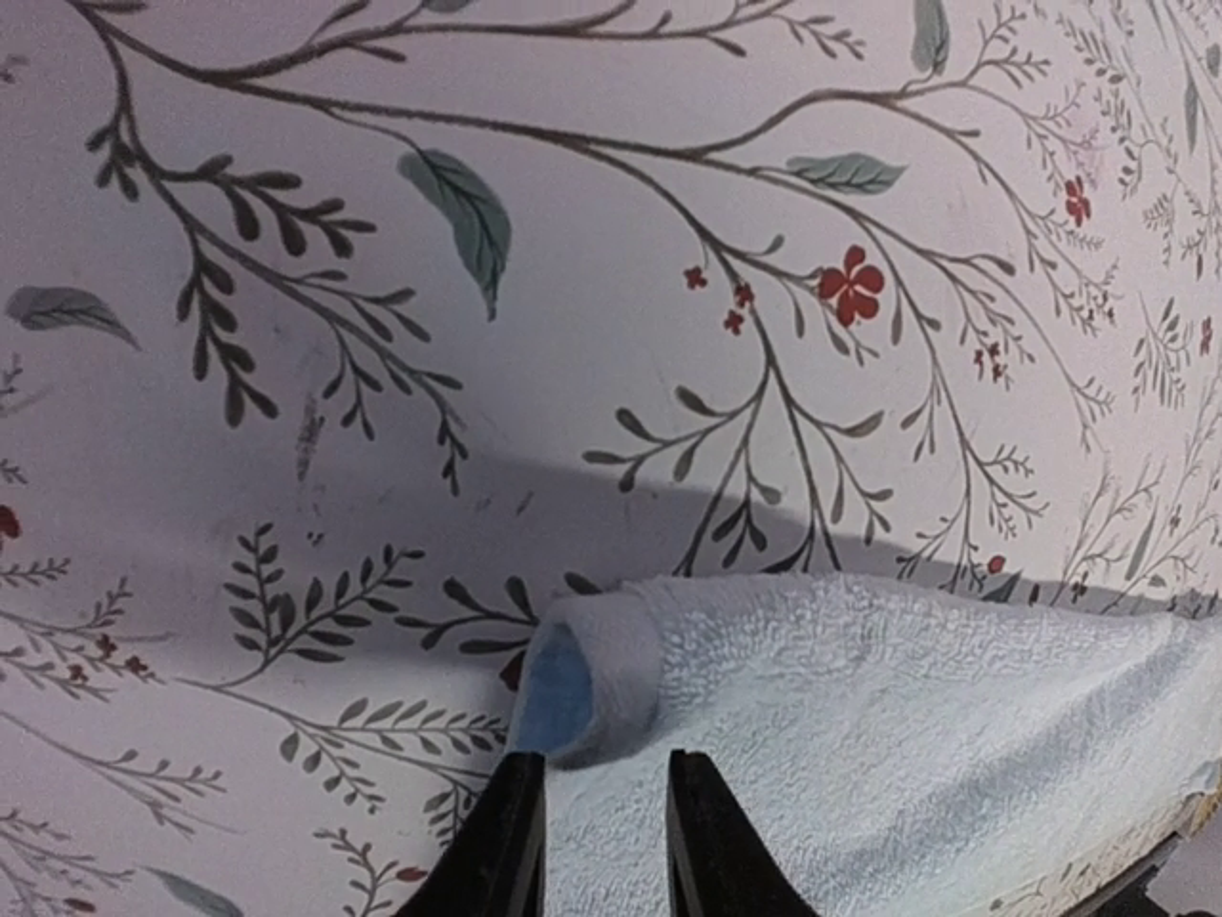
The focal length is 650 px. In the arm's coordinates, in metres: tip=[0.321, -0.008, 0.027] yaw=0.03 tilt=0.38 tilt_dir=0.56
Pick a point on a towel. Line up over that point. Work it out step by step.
Towel: at (923, 749)
Where the gripper would land: (573, 713)
Offset right in the image ≈ 0.103 m
Offset up in the image ≈ -0.049 m
Image right, in the arm's axes = (cos(yaw), sin(yaw)) = (cos(0.03), sin(0.03)) = (1.000, 0.030)
Image up, in the arm's axes = (-sin(yaw), cos(yaw)) = (-0.030, 1.000)
Move = offset right · image right + offset up · image up = 0.103 · (1.000, 0.030) + (-0.049) · (-0.030, 1.000) = (0.104, -0.046) m
Target = tip + move = (0.321, -0.008) + (0.104, -0.046) = (0.425, -0.054) m
Distance to move = √(0.104² + (-0.046)²) = 0.114 m
Lined up before the move (within 0.02 m)? 0.114 ≥ 0.02, so no
